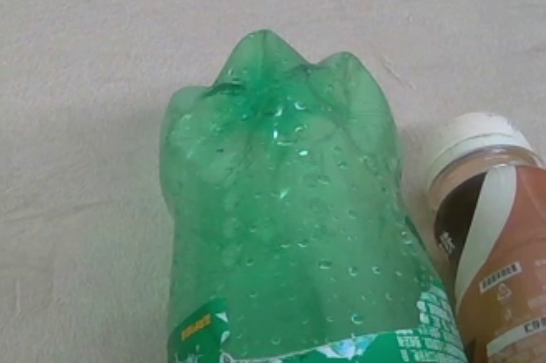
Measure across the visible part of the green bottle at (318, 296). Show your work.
Physical span: about 5.5 cm
Endpoints: (170, 306), (442, 289)
Span in the image = sqrt((442 - 170)^2 + (306 - 289)^2) = 273 px
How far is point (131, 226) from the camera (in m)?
0.197
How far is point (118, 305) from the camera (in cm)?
18.0
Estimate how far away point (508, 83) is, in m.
0.249
